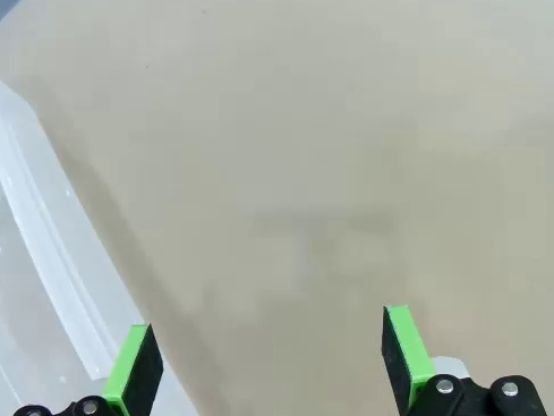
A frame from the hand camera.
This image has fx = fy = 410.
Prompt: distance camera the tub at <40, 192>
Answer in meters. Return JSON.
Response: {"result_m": 0.187}

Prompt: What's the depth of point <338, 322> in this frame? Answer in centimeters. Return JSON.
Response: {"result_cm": 24.1}

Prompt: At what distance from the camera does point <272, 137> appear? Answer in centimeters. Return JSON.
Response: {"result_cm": 26.0}

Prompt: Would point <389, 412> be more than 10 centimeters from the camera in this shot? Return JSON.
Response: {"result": true}

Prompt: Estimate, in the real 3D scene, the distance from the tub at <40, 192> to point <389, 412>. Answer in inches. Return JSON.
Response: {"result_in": 9.5}

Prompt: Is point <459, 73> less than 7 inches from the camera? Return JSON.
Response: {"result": false}

